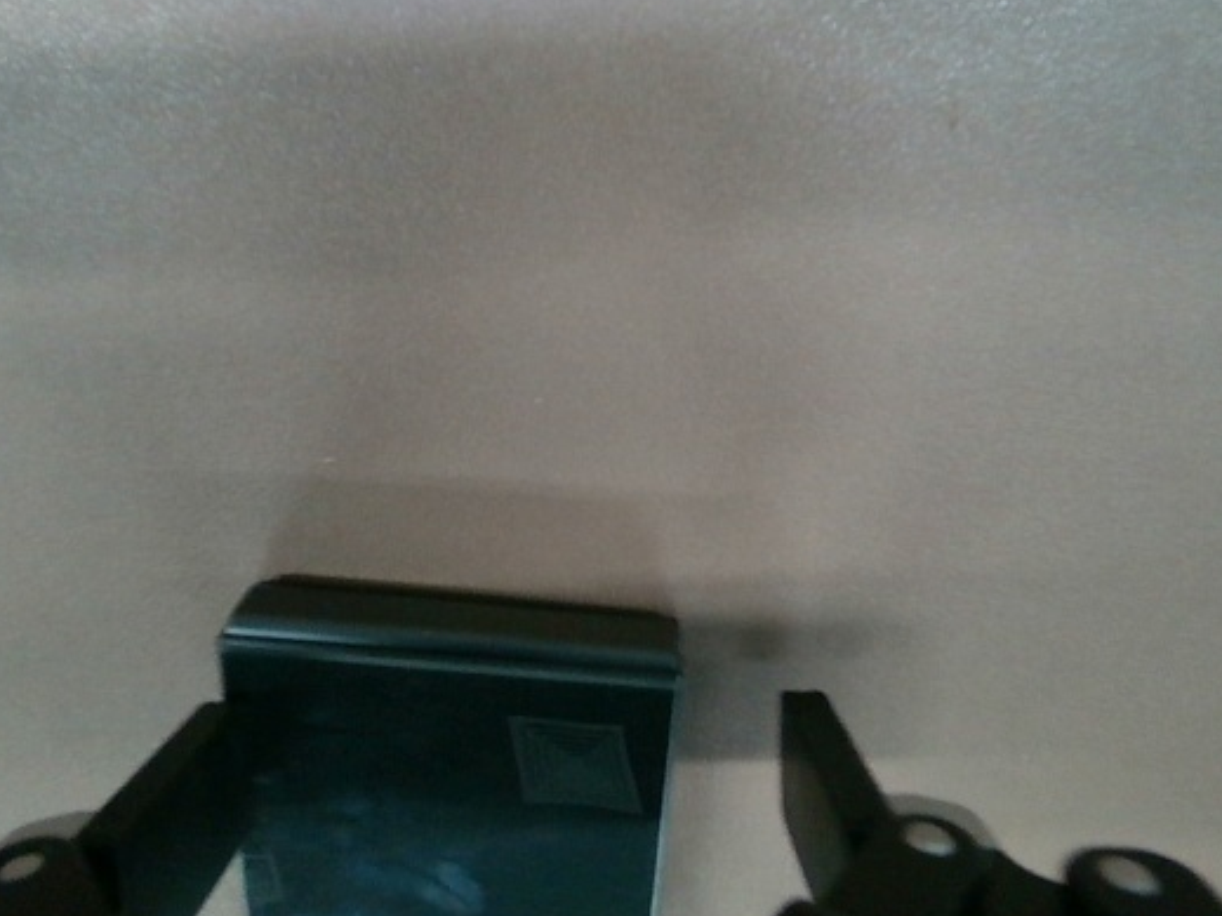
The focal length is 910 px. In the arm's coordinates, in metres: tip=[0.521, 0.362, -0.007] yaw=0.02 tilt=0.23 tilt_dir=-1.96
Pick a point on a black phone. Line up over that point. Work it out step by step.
Black phone: at (446, 754)
Spot straight below the gripper: (518, 712)
Offset right in the picture ≈ -0.008 m
Offset up in the picture ≈ 0.010 m, after correcting for the viewing angle (in raw pixels, the point is below the landing spot)
Picture right, in the arm's axes = (cos(yaw), sin(yaw)) = (cos(0.02), sin(0.02)) = (1.000, 0.020)
Picture up, in the arm's axes = (-sin(yaw), cos(yaw)) = (-0.020, 1.000)
Move = offset right × picture right + offset up × picture up = -0.008 × (1.000, 0.020) + 0.010 × (-0.020, 1.000) = (-0.008, 0.010) m
Target = tip + move = (0.521, 0.362) + (-0.008, 0.010) = (0.513, 0.372) m
Distance to move = √((-0.008)² + 0.010²) = 0.013 m
Already lined up (within 0.02 m)? 0.013 < 0.02, so yes
